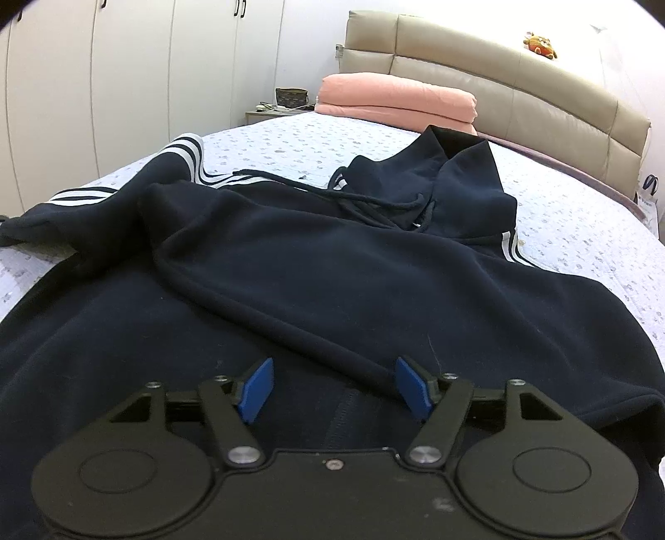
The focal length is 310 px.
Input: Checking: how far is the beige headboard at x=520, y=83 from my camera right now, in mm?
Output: 1080 millimeters
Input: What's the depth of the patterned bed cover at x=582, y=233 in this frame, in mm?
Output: 454 millimeters
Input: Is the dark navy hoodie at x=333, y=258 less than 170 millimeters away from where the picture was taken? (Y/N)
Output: N
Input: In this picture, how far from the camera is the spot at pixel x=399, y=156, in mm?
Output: 469 millimeters
